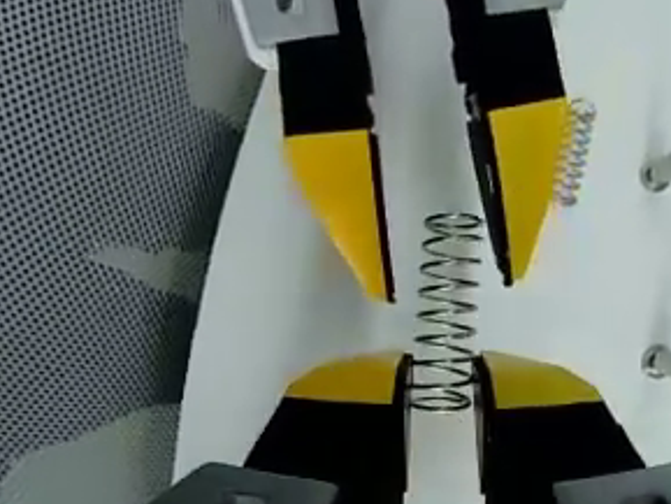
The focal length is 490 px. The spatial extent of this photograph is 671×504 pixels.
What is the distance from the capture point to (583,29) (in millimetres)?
231

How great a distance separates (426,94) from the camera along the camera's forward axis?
0.23 m

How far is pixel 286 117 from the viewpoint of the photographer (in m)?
0.12

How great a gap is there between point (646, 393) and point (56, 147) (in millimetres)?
283

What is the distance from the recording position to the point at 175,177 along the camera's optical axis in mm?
242

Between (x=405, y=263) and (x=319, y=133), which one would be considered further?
(x=405, y=263)

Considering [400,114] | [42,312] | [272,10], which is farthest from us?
[400,114]

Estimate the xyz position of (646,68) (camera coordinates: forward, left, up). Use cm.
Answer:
(22.1, -17.3, 9.8)

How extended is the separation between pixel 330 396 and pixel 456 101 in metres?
0.18

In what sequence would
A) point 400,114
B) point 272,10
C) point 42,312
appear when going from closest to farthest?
point 272,10
point 42,312
point 400,114

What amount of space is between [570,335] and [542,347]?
0.046ft

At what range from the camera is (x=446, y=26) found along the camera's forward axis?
241 millimetres

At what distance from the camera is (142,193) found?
22.7cm

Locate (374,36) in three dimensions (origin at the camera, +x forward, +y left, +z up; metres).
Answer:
(0.245, -0.019, 0.115)

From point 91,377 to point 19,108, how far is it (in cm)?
12.5

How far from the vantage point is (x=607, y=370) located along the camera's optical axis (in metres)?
0.20

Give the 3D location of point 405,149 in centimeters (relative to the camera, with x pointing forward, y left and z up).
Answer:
(23.1, -3.3, 4.9)

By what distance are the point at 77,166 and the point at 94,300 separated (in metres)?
0.06

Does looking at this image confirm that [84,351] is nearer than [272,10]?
No

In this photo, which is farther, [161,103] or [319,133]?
[161,103]

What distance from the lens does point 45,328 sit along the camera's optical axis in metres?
0.19

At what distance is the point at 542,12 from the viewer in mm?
100

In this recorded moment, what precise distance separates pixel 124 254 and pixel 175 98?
8.0cm
